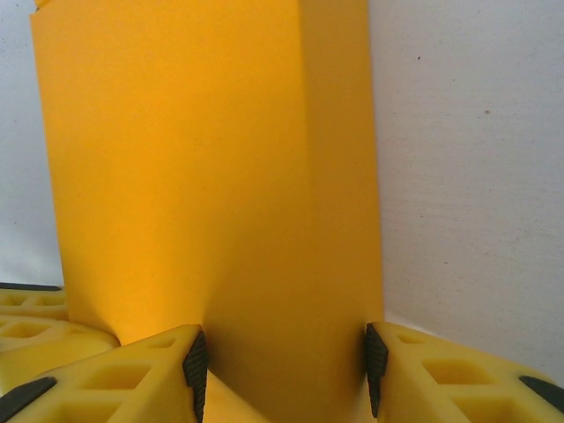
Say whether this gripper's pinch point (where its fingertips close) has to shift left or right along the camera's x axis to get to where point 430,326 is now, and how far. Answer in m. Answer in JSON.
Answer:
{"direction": "right", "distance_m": 0.041}

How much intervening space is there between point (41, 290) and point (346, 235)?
0.151 metres

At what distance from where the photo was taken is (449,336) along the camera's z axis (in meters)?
0.096

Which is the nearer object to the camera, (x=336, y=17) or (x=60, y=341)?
(x=336, y=17)

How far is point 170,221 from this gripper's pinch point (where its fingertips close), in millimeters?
46

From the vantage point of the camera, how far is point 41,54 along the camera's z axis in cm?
11.8

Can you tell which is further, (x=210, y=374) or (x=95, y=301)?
(x=95, y=301)

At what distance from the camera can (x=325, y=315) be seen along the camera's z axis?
7.4 cm

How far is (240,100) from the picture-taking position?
0.255ft

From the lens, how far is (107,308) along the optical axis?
117 millimetres

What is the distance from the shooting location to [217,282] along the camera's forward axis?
8.7 centimetres

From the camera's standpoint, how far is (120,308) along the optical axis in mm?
112

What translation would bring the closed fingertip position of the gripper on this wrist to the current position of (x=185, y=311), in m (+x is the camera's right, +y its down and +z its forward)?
(-0.028, -0.008, 0.002)

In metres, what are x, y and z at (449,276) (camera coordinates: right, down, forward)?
(0.046, 0.018, 0.094)

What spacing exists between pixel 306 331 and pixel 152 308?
53mm

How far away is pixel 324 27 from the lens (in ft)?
0.248

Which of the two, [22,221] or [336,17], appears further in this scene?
[22,221]

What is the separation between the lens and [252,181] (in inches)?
3.09

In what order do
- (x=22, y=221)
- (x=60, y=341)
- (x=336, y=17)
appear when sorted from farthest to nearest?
(x=22, y=221)
(x=60, y=341)
(x=336, y=17)

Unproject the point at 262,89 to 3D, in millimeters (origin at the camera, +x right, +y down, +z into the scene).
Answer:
(-5, -26, 75)

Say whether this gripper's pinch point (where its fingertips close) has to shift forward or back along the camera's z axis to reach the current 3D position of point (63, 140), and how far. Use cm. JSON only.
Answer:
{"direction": "forward", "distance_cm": 2.5}

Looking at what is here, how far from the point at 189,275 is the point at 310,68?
6.0cm

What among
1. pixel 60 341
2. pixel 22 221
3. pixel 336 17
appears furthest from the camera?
pixel 22 221

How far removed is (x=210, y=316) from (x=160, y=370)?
0.94 inches

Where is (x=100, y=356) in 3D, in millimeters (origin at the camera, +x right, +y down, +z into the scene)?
(-39, 31, 73)

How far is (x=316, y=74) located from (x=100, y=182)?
0.258ft

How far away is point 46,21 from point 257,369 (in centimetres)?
12.8
